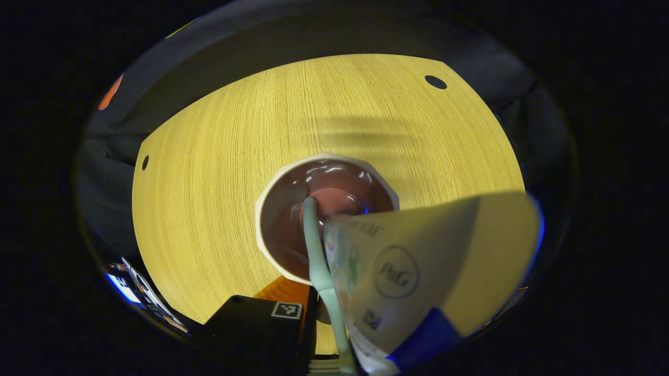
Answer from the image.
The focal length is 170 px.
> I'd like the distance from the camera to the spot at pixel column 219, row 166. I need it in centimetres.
16.5
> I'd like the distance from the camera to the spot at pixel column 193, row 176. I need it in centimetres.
16.4
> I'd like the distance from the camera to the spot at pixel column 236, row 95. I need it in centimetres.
16.8
